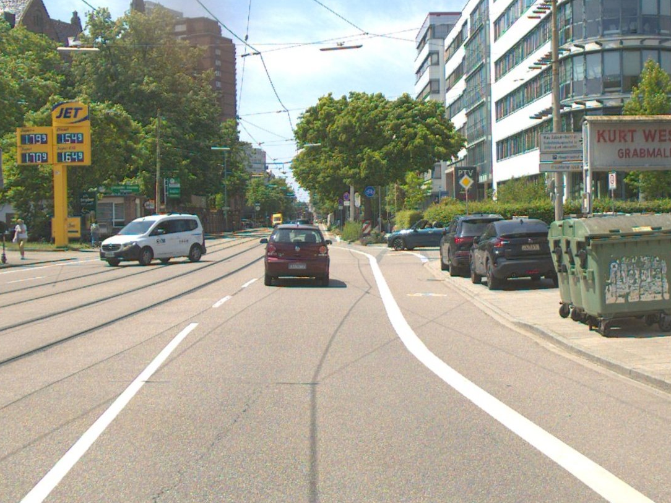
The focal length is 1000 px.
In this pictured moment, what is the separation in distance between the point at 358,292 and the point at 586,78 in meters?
37.5

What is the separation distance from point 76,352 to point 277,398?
14.1 ft

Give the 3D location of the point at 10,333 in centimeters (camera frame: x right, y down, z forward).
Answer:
(-484, 116, 1513)

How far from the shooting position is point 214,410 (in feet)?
27.7

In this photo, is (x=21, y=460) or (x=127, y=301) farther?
(x=127, y=301)

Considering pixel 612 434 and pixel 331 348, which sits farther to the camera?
pixel 331 348

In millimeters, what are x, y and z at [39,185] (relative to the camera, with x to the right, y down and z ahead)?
(-18208, -3906, 62056)

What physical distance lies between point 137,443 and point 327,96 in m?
57.6

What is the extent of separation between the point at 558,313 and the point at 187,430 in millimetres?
9827

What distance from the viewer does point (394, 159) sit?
6001cm

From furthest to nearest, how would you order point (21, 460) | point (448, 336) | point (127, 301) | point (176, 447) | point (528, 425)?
point (127, 301) > point (448, 336) > point (528, 425) > point (176, 447) > point (21, 460)

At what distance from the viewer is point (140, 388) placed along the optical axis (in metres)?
9.61

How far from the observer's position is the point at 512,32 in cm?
7261

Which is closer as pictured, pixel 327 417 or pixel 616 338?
pixel 327 417

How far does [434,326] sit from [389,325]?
716 millimetres

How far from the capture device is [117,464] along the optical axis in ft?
21.6

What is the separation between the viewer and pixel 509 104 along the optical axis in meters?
75.0

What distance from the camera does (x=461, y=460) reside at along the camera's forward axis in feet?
21.6

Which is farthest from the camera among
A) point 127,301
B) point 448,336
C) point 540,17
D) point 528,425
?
point 540,17

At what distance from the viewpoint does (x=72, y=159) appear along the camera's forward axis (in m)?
57.3

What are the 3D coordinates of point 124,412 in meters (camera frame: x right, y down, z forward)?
(-1.75, 1.27, 8.43)

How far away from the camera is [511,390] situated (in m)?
9.20

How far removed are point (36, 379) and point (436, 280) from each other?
18.0 meters
